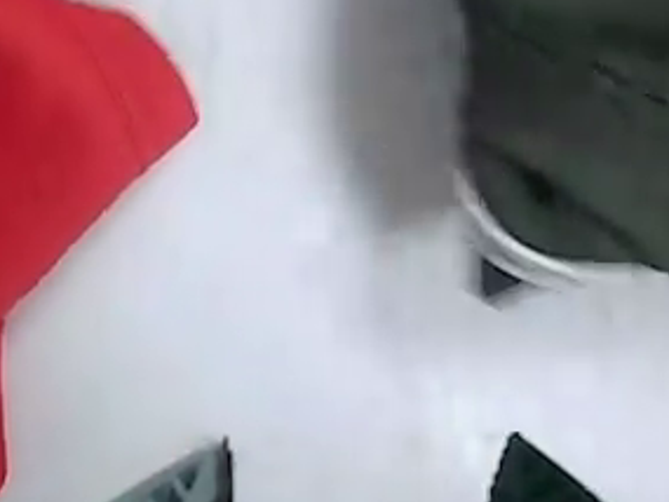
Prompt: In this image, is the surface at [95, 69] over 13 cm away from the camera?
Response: Yes

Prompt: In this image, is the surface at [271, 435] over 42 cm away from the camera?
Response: No

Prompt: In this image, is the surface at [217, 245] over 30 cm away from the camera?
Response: No

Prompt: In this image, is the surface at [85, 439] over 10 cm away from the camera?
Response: Yes

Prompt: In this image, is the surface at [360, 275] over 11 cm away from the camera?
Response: Yes

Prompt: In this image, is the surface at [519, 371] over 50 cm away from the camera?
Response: No

